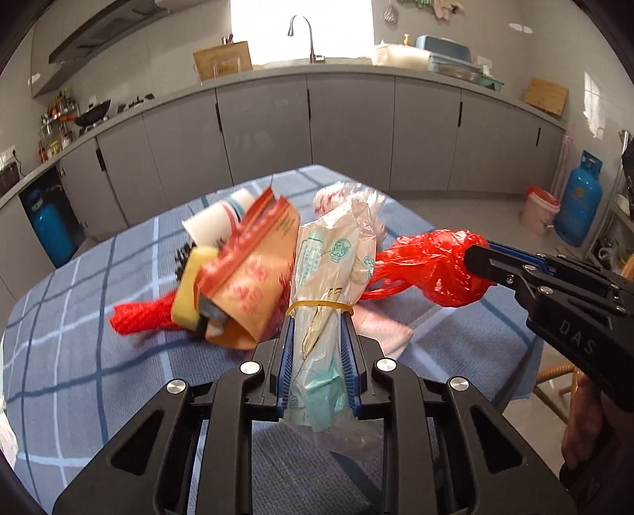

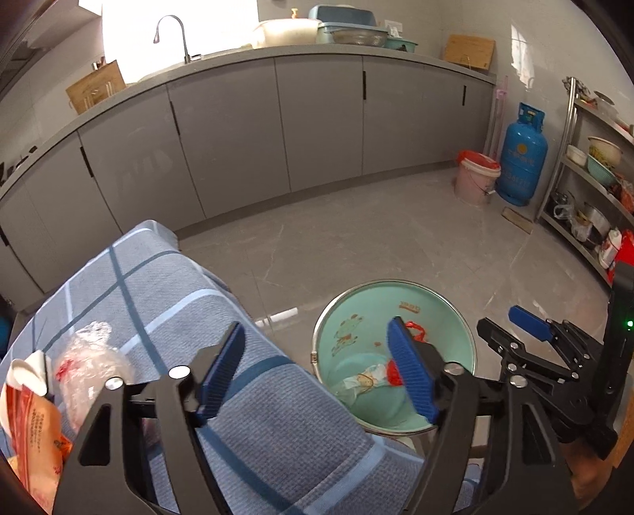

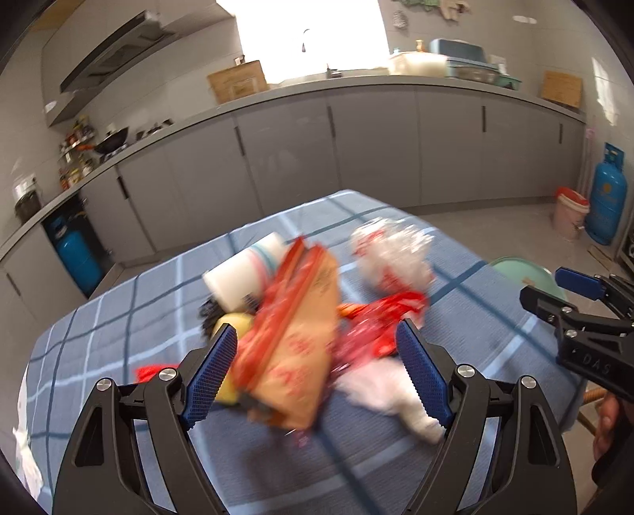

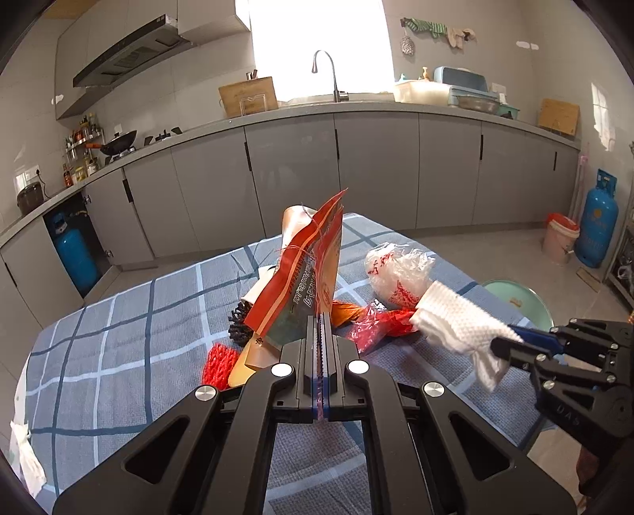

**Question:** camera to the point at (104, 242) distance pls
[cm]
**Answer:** 130 centimeters

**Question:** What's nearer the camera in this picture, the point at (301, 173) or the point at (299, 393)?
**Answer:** the point at (299, 393)

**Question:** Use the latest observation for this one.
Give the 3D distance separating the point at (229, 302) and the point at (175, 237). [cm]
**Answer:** 123 centimeters

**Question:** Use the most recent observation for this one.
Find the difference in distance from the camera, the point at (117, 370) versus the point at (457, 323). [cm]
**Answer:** 8 centimeters

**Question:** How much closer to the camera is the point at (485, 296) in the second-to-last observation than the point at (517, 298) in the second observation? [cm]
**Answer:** 50 centimeters

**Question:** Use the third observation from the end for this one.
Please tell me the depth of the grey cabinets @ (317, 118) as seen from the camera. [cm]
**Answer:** 95 centimeters

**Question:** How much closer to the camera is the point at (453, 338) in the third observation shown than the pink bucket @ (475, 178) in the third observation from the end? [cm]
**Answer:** 84 centimeters

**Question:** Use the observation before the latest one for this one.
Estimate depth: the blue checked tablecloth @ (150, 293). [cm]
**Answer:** 34 centimeters

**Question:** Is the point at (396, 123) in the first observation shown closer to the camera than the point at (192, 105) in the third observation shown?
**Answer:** yes

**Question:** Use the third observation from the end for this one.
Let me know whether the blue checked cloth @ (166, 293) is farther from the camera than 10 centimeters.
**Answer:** yes

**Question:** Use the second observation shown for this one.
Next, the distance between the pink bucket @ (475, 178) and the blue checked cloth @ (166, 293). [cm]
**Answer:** 139 centimeters

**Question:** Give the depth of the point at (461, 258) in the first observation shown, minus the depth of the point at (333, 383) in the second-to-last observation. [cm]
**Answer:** -4 centimeters

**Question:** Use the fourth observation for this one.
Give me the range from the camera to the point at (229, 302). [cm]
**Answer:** 35 centimeters

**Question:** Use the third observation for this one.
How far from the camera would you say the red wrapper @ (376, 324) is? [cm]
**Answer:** 20 centimeters

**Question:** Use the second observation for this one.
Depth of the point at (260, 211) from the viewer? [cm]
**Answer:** 117 centimeters

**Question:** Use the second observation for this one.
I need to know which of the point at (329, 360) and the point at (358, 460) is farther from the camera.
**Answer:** the point at (329, 360)

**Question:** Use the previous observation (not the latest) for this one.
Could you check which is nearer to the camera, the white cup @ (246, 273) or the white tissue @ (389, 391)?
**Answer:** the white tissue

